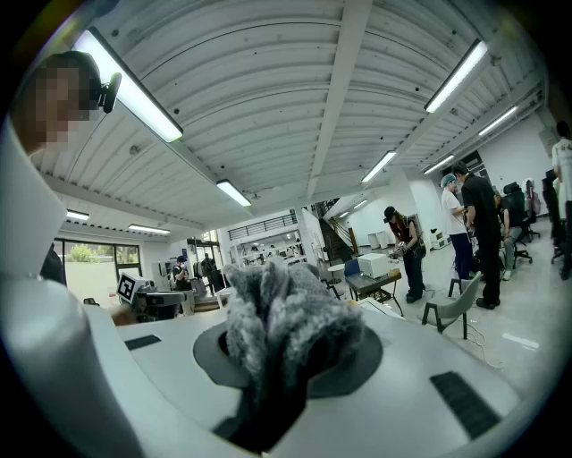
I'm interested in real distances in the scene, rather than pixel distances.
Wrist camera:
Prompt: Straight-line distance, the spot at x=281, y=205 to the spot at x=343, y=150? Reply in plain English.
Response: About 2.67 metres apart.

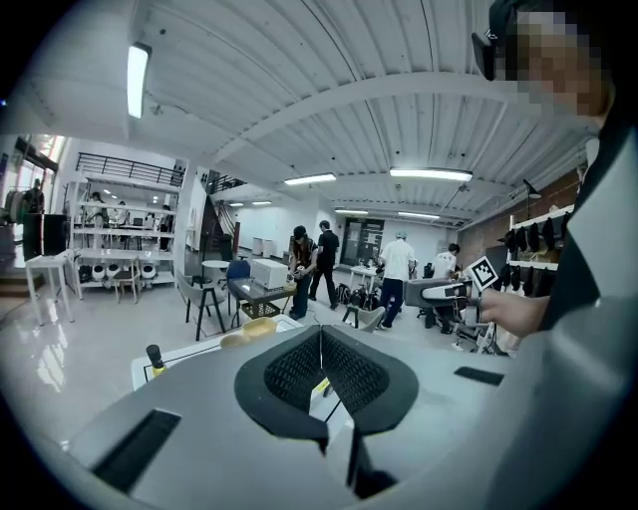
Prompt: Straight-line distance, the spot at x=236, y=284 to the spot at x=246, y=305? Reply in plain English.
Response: About 0.39 metres apart.

